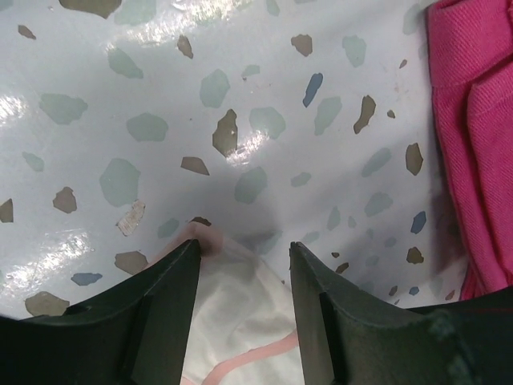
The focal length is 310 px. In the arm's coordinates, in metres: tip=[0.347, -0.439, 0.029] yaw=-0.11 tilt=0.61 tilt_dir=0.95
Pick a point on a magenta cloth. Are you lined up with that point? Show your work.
Magenta cloth: at (469, 31)
Spot straight below the gripper: (237, 235)
Offset right in the picture ~ 0.108 m
Offset up in the picture ~ 0.098 m
Picture right, in the arm's axes = (cos(yaw), sin(yaw)) = (cos(-0.11), sin(-0.11)) = (0.994, -0.110)
Picture up, in the arm's axes = (-sin(yaw), cos(yaw)) = (0.110, 0.994)
Move = offset right * picture right + offset up * picture up = 0.108 * (0.994, -0.110) + 0.098 * (0.110, 0.994) = (0.118, 0.086) m
Goal = tip + move = (0.347, -0.439) + (0.118, 0.086) = (0.465, -0.353) m
Length of the move = sqrt(0.118**2 + 0.086**2) = 0.146 m
Lined up (within 0.02 m)? 0.146 >= 0.02, so no
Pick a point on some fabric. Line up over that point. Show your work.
Fabric: at (243, 336)
Spot straight below the gripper: (237, 235)
Offset right in the picture ~ 0.003 m
Offset up in the picture ~ -0.067 m
Picture right, in the arm's axes = (cos(yaw), sin(yaw)) = (cos(-0.11), sin(-0.11)) = (0.994, -0.110)
Picture up, in the arm's axes = (-sin(yaw), cos(yaw)) = (0.110, 0.994)
Move = offset right * picture right + offset up * picture up = 0.003 * (0.994, -0.110) + (-0.067) * (0.110, 0.994) = (-0.004, -0.067) m
Goal = tip + move = (0.347, -0.439) + (-0.004, -0.067) = (0.343, -0.506) m
Length of the move = sqrt((-0.004)**2 + (-0.067)**2) = 0.067 m
Lined up already (within 0.02 m)? 0.067 >= 0.02, so no
